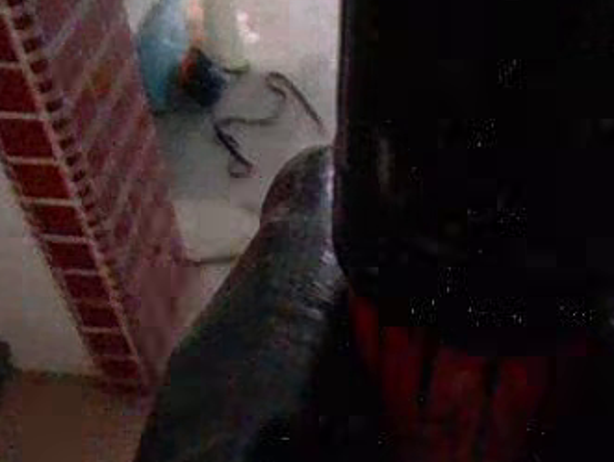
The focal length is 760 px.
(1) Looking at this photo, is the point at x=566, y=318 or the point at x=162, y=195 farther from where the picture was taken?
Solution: point at x=162, y=195
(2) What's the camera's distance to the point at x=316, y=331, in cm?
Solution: 6.1
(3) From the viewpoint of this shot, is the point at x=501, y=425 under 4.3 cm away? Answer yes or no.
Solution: No.
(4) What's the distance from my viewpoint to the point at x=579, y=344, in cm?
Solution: 6.2
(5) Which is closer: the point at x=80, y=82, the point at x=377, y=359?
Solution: point at x=377, y=359
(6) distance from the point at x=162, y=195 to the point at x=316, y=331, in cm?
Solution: 83.6
